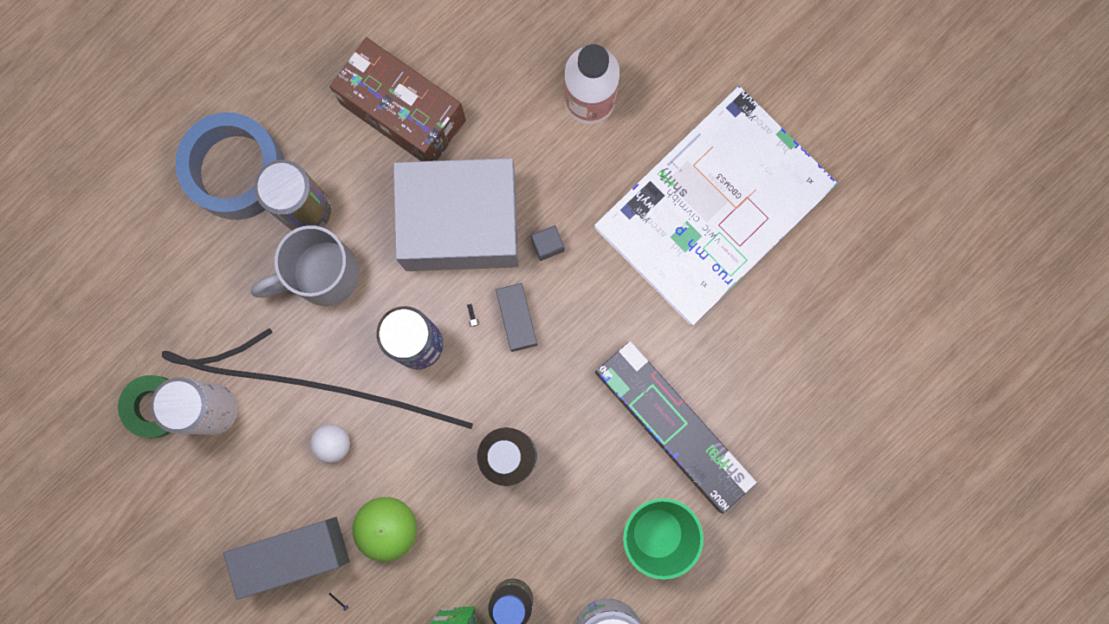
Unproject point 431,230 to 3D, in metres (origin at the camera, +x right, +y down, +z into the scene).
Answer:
(-0.121, -0.080, 1.327)

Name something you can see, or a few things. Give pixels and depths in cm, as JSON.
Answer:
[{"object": "mug", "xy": [312, 268], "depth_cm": 141.3}]

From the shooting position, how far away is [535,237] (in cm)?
138.5

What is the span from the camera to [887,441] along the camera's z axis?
1398 mm

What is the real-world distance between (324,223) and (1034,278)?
74.4 centimetres

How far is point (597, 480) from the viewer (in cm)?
139.4

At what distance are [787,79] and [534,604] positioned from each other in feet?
2.008

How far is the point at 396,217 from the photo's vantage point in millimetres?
1328

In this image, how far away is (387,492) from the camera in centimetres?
139.3

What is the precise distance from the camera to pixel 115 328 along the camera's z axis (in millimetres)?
1411

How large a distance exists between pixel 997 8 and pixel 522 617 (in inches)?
31.94

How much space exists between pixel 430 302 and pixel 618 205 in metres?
0.221

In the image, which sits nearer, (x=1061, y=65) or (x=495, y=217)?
(x=495, y=217)

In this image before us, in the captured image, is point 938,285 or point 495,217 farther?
point 938,285

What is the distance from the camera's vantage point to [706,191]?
1.406m

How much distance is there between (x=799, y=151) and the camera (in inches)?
55.53

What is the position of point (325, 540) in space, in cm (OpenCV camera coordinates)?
(-22.4, 22.3, 131.8)
